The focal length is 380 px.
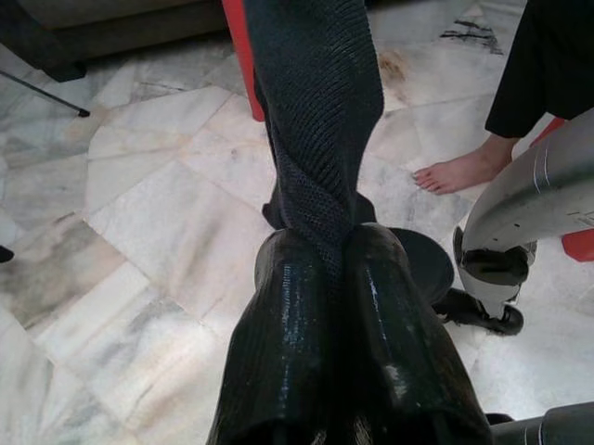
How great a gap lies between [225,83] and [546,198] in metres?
1.080

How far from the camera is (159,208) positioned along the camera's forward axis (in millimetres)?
1025

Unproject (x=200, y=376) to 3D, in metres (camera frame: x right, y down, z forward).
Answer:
(-0.215, 0.332, 0.799)

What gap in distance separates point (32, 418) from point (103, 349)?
0.200 metres

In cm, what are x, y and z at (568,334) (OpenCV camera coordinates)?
(52.5, 21.9, 72.6)

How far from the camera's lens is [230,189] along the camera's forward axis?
39.77 inches

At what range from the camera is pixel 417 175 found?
0.953 m

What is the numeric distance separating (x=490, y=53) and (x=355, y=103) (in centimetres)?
124.7

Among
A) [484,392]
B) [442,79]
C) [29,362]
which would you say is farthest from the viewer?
[442,79]

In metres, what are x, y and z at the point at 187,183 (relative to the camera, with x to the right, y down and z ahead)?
(-0.316, -0.109, 1.046)

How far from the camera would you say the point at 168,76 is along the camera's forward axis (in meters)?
1.272

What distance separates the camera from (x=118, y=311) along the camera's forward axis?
0.908m

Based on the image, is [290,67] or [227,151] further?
[227,151]

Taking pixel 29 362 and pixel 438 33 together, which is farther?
pixel 438 33

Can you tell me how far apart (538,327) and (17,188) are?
57.33 inches

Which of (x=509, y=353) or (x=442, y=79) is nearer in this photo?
(x=509, y=353)

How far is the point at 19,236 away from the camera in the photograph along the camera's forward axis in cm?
107.3

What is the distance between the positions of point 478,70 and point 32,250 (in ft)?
4.497

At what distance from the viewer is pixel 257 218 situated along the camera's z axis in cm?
95.2

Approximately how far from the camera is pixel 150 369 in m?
0.828

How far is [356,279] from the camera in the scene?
0.069 meters

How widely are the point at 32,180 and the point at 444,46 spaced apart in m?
1.350

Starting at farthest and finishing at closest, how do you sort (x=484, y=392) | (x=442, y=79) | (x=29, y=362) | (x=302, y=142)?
1. (x=442, y=79)
2. (x=29, y=362)
3. (x=484, y=392)
4. (x=302, y=142)
